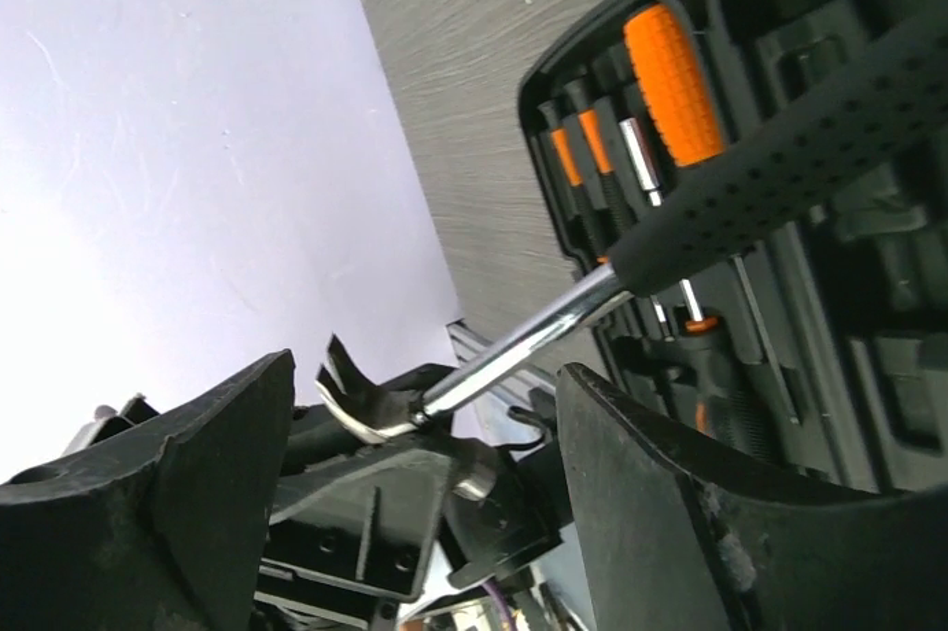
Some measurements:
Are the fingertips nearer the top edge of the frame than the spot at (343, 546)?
Yes.
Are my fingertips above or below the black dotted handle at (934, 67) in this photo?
The fingertips appear below the black dotted handle at (934, 67) in the photo.
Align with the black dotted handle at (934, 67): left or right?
Easy: right.
